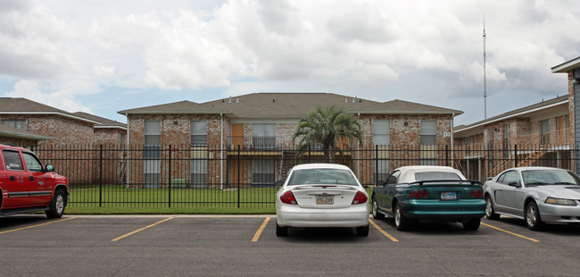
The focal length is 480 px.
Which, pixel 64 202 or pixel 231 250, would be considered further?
pixel 64 202

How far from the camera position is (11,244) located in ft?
27.7

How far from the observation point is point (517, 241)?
8734 mm

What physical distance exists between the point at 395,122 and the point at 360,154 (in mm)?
4717

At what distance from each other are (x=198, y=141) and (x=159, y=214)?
17477 millimetres

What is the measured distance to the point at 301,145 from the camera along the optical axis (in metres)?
27.8

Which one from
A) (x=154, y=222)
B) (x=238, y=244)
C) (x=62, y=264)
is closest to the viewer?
(x=62, y=264)

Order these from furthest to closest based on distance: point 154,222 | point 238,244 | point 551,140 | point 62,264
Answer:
1. point 551,140
2. point 154,222
3. point 238,244
4. point 62,264

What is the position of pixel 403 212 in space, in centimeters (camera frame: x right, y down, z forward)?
(233, 151, 974)

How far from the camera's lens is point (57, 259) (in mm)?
7020

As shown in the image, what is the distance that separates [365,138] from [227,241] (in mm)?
23516

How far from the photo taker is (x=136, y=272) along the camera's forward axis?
6145mm

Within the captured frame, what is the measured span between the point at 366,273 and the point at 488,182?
7.87 meters

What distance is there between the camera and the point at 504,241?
28.8 ft

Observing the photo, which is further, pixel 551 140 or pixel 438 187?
pixel 551 140

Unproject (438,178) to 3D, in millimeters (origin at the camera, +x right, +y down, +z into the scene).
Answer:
(3260, 871, 10438)

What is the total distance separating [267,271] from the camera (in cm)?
627

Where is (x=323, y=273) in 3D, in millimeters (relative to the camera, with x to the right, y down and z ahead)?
(428, 1730, 6086)

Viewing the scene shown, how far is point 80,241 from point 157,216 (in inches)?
188

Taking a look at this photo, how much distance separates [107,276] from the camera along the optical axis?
5.96 meters

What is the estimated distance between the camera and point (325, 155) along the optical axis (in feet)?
90.5

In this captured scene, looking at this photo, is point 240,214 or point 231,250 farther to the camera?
point 240,214

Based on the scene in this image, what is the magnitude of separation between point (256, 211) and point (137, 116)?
19.7m
